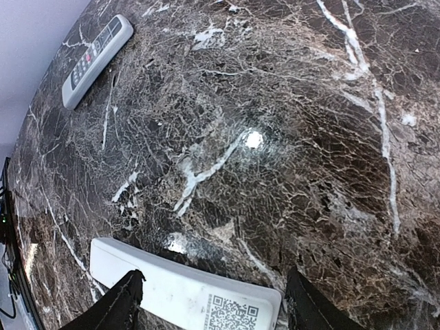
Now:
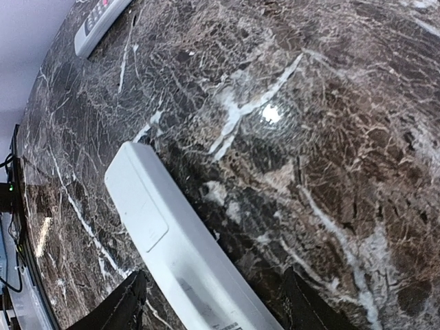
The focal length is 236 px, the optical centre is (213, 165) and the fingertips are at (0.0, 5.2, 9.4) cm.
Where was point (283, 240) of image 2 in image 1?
[228, 278]
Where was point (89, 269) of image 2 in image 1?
[82, 298]
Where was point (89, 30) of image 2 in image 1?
[75, 85]
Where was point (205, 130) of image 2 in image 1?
[170, 192]
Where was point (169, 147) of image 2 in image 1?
[144, 203]
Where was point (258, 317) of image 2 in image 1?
out of view
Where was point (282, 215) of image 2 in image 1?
[227, 259]
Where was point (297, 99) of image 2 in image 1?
[237, 171]
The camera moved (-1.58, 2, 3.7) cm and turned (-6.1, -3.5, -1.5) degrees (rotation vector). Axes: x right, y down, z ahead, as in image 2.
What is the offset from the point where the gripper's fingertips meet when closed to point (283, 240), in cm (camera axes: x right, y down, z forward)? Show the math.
Same point in image 1: (228, 278)
Lens distortion: large, but it mostly cancels out here
Corrected for the turn = (228, 278) rotated by (6.1, 3.5, 1.5) degrees = (239, 250)
Parallax in x = 239 - 283 = -44 px
Pixels from centre = 239 - 213 = 26 px
Depth = (focal length * move right - pixels from centre * move ahead) / parallax = (236 * (-1.58) - 26 * 3.7) / (-44) = (-372.88 - 96.2) / (-44) = -469.08 / (-44) = 10.7 cm
Right of the camera ≈ 3.4 cm
Down from the camera ≈ 3.7 cm
From the fingertips = (right, down, depth) - fingertips = (3.4, 3.7, 10.7) - (0.0, 5.2, 9.4) = (3.4, -1.5, 1.3) cm
If I closed now, would that point be between the fingertips? no
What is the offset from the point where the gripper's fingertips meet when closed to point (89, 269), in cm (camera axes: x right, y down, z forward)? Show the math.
Same point in image 1: (82, 298)
Lens distortion: too large to triangulate
Depth by eye ≈ 18.7 cm
Right of the camera ≈ -11.8 cm
Down from the camera ≈ 9.9 cm
From the fingertips = (right, down, depth) - fingertips = (-11.8, 9.9, 18.7) - (0.0, 5.2, 9.4) = (-11.8, 4.7, 9.3) cm
If I closed now, would that point be between the fingertips? no
